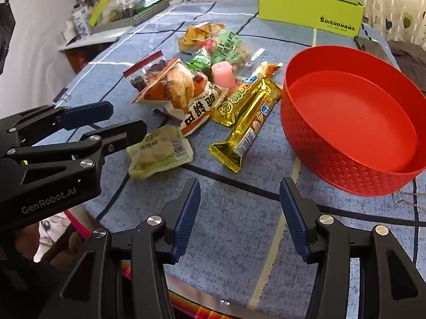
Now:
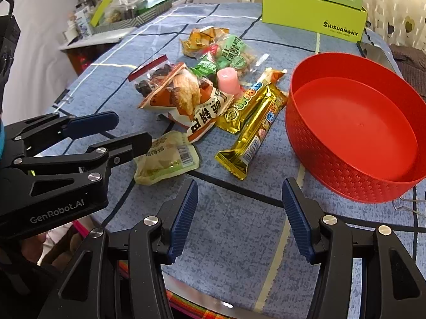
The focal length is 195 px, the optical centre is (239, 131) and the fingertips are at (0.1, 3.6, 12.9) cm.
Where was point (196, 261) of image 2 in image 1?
[189, 256]
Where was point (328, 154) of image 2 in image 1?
[324, 146]
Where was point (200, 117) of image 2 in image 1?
[194, 110]
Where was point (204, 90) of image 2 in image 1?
[198, 83]
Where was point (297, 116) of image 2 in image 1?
[293, 109]
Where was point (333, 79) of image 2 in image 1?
[329, 72]
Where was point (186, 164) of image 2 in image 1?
[180, 157]
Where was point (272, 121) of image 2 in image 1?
[267, 114]
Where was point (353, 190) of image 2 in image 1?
[350, 182]
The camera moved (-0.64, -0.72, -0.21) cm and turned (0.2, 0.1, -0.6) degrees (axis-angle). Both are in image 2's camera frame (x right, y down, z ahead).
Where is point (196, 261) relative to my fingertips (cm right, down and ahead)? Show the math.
Same point in image 1: (189, 256)
Lens distortion: too large to triangulate
Estimated depth ≈ 13.9 cm
Right of the camera ≈ -3.7 cm
Down from the camera ≈ 11.3 cm
Offset = (right, down, depth) − fingertips = (-3.7, 11.3, 13.9) − (0.1, 3.6, 12.9) = (-3.8, 7.7, 1.0) cm
If I closed now, would that point be between the fingertips? no
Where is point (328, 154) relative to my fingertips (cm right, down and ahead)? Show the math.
Same point in image 1: (324, 146)
Lens distortion: small
With the camera's turn undone = (324, 146) rotated by (-0.2, -0.1, 0.6) degrees = (323, 148)
Shift in y = 148 − 154 = -6 px, too small to triangulate
Estimated depth ≈ 15.0 cm
Right of the camera ≈ 7.5 cm
Down from the camera ≈ 1.9 cm
Offset = (right, down, depth) − fingertips = (7.5, 1.9, 15.0) − (0.1, 3.6, 12.9) = (7.4, -1.7, 2.1) cm
If I closed now, would that point be between the fingertips? no
